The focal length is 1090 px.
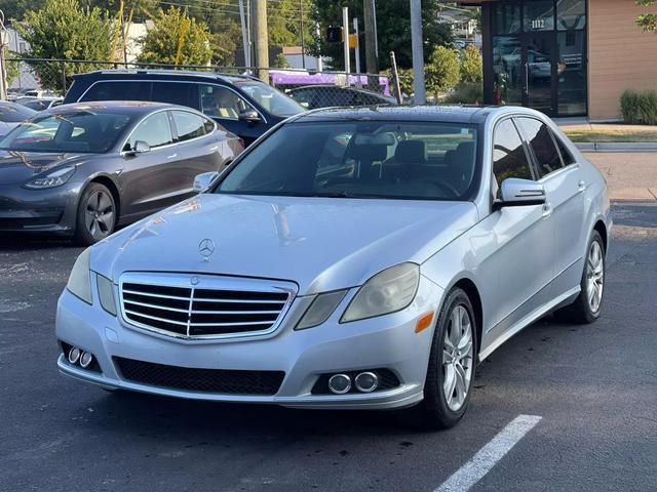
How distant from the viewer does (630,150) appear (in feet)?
71.2

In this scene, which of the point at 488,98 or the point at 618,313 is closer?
the point at 618,313

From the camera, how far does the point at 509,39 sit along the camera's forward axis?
32375 millimetres

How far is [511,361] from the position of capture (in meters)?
6.71

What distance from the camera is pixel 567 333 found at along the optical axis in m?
7.46

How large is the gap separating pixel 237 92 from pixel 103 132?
421 cm

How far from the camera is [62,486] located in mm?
4629

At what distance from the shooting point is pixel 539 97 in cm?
3219

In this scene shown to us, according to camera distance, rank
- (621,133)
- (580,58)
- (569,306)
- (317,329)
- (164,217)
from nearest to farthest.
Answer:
(317,329)
(164,217)
(569,306)
(621,133)
(580,58)

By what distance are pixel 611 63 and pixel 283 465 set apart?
27879 millimetres

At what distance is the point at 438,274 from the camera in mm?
5129

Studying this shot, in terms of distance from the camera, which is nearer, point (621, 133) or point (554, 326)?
point (554, 326)

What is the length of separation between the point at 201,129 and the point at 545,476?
9.23m

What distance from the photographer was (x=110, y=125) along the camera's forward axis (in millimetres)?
12078

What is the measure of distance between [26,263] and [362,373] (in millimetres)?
6317

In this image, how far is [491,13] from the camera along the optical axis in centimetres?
3238

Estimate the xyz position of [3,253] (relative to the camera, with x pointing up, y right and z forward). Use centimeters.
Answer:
(-8, -329, 1102)

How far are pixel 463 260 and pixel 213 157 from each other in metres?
8.01

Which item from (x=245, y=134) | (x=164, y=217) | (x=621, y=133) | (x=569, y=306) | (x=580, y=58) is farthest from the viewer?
(x=580, y=58)

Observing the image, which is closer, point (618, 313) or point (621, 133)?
point (618, 313)

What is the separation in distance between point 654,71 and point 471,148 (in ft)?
84.9

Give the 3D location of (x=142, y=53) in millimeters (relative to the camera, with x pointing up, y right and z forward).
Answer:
(12350, -11955, 69875)

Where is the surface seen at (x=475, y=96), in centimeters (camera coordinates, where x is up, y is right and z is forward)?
(486, 480, 3547)
